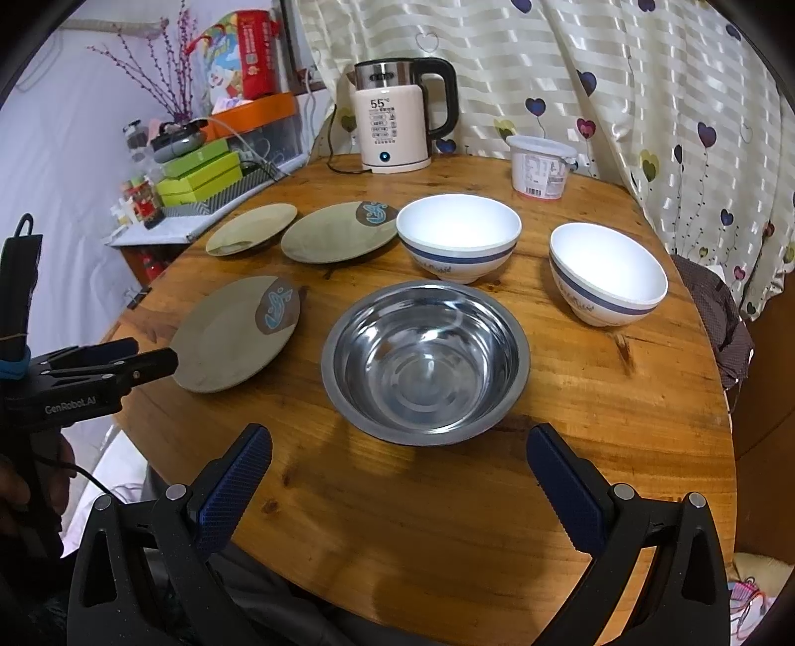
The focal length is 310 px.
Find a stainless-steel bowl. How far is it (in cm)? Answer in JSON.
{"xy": [423, 364], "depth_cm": 21.8}
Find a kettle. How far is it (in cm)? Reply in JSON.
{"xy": [390, 97], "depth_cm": 42.1}
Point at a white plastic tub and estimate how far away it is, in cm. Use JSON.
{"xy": [539, 162], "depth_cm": 36.1}
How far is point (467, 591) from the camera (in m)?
0.118
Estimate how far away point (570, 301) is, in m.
0.213
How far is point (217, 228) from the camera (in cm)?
47.3
